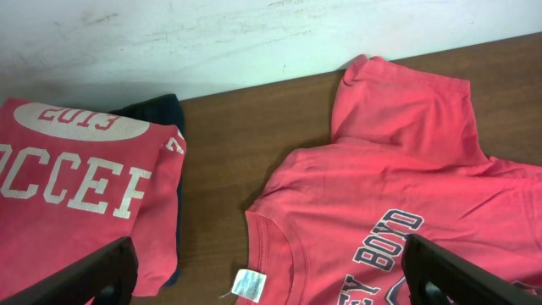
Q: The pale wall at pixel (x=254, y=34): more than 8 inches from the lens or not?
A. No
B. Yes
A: B
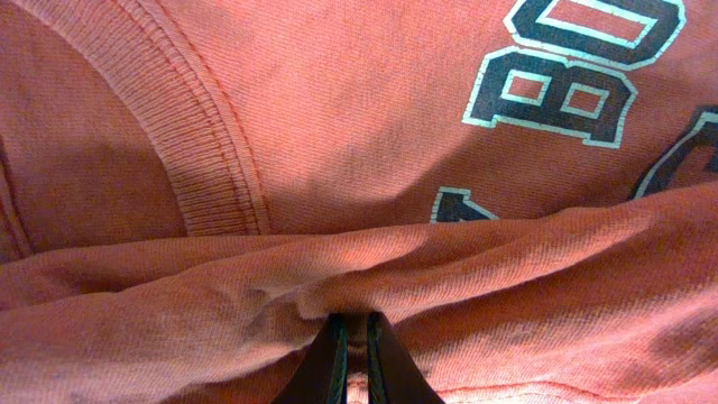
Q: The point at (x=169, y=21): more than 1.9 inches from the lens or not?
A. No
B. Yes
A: B
